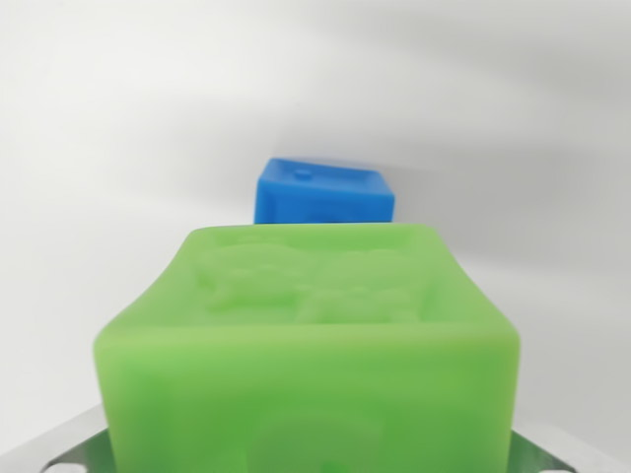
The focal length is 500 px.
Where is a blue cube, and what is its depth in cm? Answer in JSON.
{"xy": [297, 192], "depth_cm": 19.4}
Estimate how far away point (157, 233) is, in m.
0.250
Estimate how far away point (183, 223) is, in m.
0.248
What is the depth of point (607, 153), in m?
0.236
